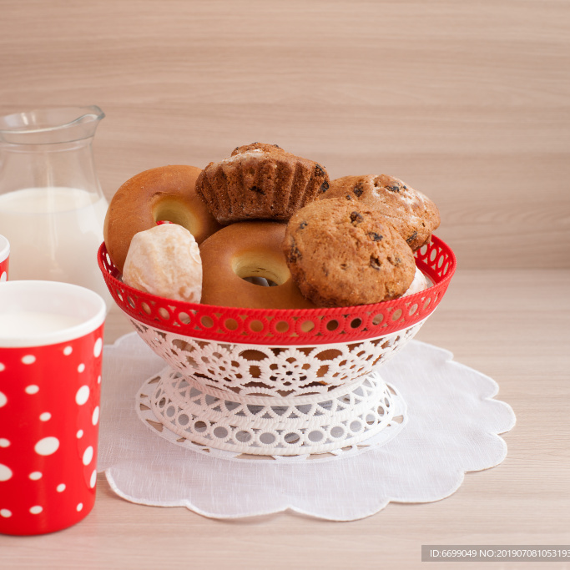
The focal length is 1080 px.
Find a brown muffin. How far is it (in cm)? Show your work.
Position in the image: (345, 254)
Edges: (286, 233), (412, 279)
Span in pixels = sqrt((412 - 286)**2 + (279 - 233)**2) = 134 px
Physical span ~ 8.1 cm
Distance from the camera = focal length * physical span / span in pixels = 1080 * 8.1 / 134 = 65.3 cm
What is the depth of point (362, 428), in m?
0.716
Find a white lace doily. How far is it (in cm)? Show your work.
Position in the image: (310, 487)
Edges: (98, 456), (511, 426)
Span in pixels = sqrt((511 - 98)**2 + (456 - 426)**2) = 414 px
Physical span ~ 26.6 cm
Distance from the camera = focal length * physical span / span in pixels = 1080 * 26.6 / 414 = 69.4 cm
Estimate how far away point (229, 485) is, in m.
0.664
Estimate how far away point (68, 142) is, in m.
0.831
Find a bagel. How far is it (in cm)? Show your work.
Position in the image: (155, 208)
Edges: (104, 229), (194, 191)
Span in pixels = sqrt((194 - 104)**2 + (229 - 191)**2) = 98 px
Physical span ~ 6.9 cm
Distance from the camera = focal length * physical span / span in pixels = 1080 * 6.9 / 98 = 76.0 cm
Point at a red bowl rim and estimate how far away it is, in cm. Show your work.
Position in the image: (288, 318)
Edges: (128, 315), (441, 297)
Span in pixels = sqrt((441 - 128)**2 + (315 - 297)**2) = 314 px
Physical span ~ 18.9 cm
Distance from the camera = focal length * physical span / span in pixels = 1080 * 18.9 / 314 = 65.0 cm
